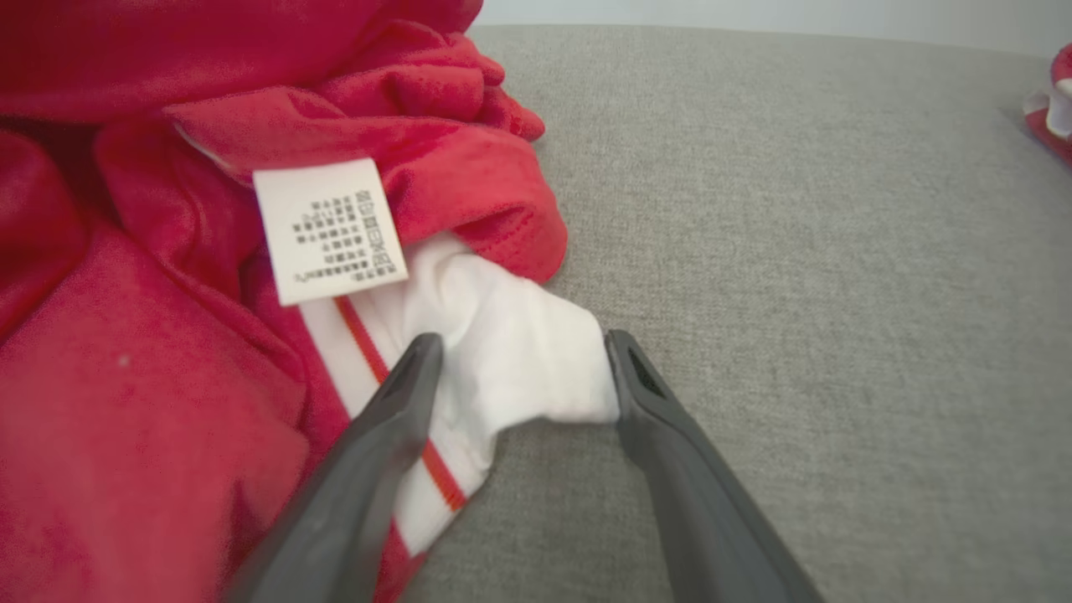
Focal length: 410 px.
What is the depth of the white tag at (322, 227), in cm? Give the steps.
True size ≈ 2.6 cm
Endpoints: (267, 240), (390, 213)
Size in the image = √((390 − 267)² + (240 − 213)²) = 126 px
Depth = focal length × true size ÷ size in the image = 410 × 2.6 ÷ 126 = 8.5 cm
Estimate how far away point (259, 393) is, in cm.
7.7
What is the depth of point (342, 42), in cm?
9.7
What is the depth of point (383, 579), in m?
0.080
